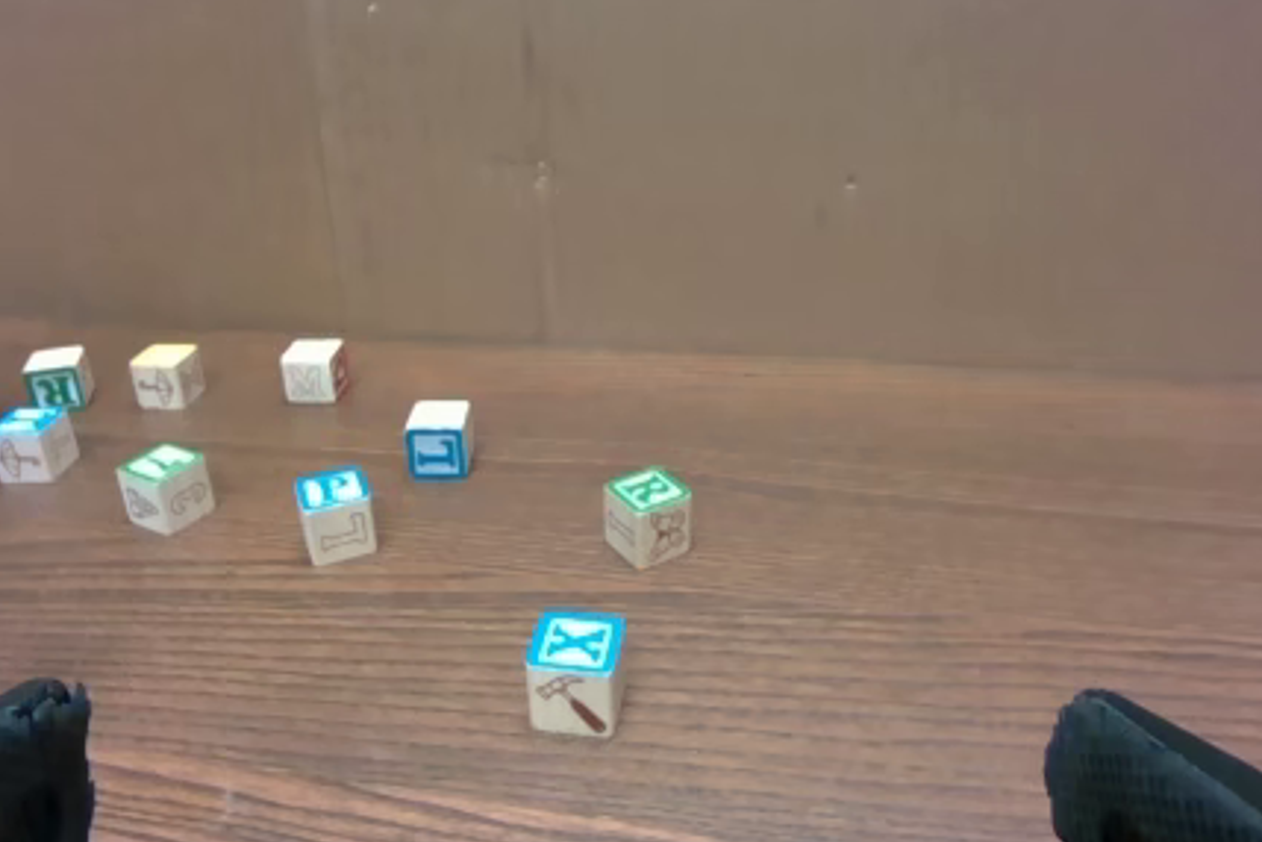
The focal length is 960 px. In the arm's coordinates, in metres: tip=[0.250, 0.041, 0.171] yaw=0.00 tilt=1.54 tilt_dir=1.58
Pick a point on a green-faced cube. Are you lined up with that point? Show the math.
Green-faced cube: pixel (645, 496)
Where the gripper would land, going straight down: below the picture
Gap right in the picture ≈ 0.015 m
Gap up in the picture ≈ 0.283 m
Picture right, in the arm's axes = (cos(yaw), sin(yaw)) = (cos(0.00), sin(0.00)) = (1.000, 0.000)
Picture up, in the arm's axes = (-sin(yaw), cos(yaw)) = (0.000, 1.000)
Move = gap right × picture right + gap up × picture up = 0.015 × (1.000, 0.000) + 0.283 × (0.000, 1.000) = (0.015, 0.283) m
Target = tip + move = (0.250, 0.041) + (0.015, 0.283) = (0.265, 0.324) m
Length of the move = √(0.015² + 0.283²) = 0.283 m
Lined up (within 0.02 m)? 0.283 ≥ 0.02, so no
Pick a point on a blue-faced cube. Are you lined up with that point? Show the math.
Blue-faced cube: pixel (575, 655)
Where the gripper would land, going straight down: below the picture
Gap right in the picture ≈ -0.013 m
Gap up in the picture ≈ 0.181 m
Picture right, in the arm's axes = (cos(yaw), sin(yaw)) = (cos(0.00), sin(0.00)) = (1.000, 0.000)
Picture up, in the arm's axes = (-sin(yaw), cos(yaw)) = (0.000, 1.000)
Move = gap right × picture right + gap up × picture up = -0.013 × (1.000, 0.000) + 0.181 × (0.000, 1.000) = (-0.013, 0.181) m
Target = tip + move = (0.250, 0.041) + (-0.013, 0.181) = (0.237, 0.222) m
Length of the move = √((-0.013)² + 0.181²) = 0.181 m
Lined up (within 0.02 m)? 0.181 ≥ 0.02, so no
